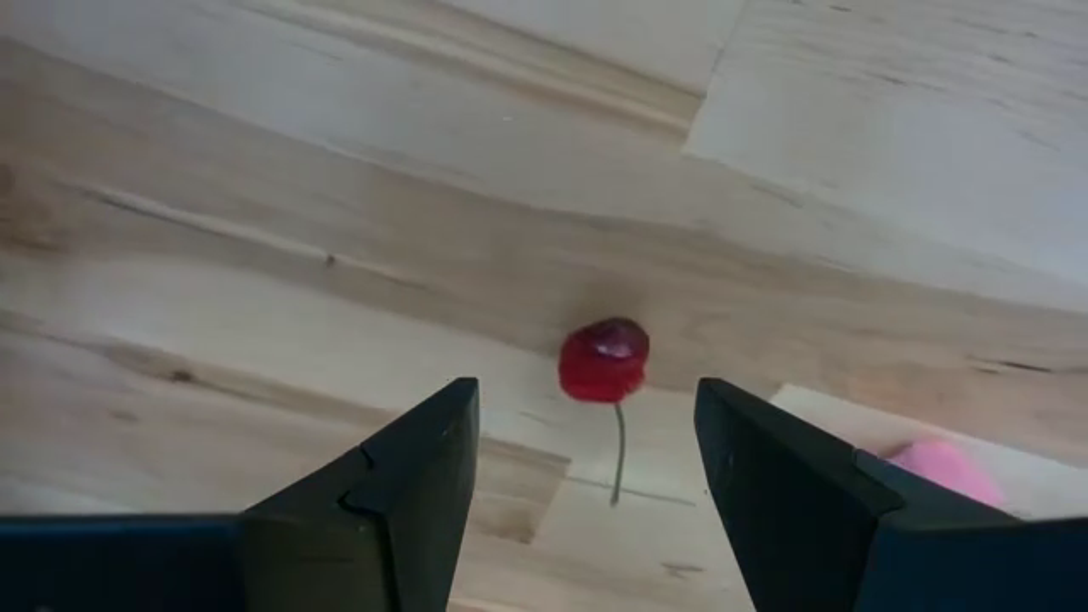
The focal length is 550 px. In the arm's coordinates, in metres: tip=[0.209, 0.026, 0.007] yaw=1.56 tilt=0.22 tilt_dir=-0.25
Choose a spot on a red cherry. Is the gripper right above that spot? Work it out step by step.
Red cherry: pixel (606, 359)
Going straight down, the gripper lands at: (598, 373)
Error right in the picture: about 0.001 m
Error up in the picture: about 0.003 m
Picture right, in the arm's axes = (cos(yaw), sin(yaw)) = (cos(1.56), sin(1.56)) = (0.011, 1.000)
Picture up, in the arm's axes = (-sin(yaw), cos(yaw)) = (-1.000, 0.011)
Move = error right * picture right + error up * picture up = 0.001 * (0.011, 1.000) + 0.003 * (-1.000, 0.011) = (-0.003, 0.001) m
Goal = tip + move = (0.209, 0.026) + (-0.003, 0.001) = (0.206, 0.027) m
Distance to move = sqrt((-0.003)^2 + 0.001^2) = 0.003 m
Lined up (within 0.02 m)? 0.003 < 0.02, so yes
